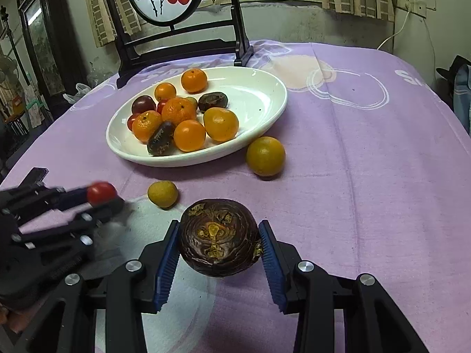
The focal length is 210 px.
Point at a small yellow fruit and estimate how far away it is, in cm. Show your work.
Position in the image: (162, 192)
Edge pixels: (155, 204), (171, 181)
Apparent size = sqrt((171 - 155)^2 + (204 - 181)^2) = 28 px
Real size ≈ 2.6 cm
Distance = focal length * real size / apparent size = 210 * 2.6 / 28 = 19.5 cm
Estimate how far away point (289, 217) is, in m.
0.17
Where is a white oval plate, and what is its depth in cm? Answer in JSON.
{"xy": [257, 97], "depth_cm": 30.4}
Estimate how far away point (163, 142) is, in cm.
22.5
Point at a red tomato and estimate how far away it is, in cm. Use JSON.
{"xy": [100, 192], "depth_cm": 17.2}
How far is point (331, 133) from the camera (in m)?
0.23
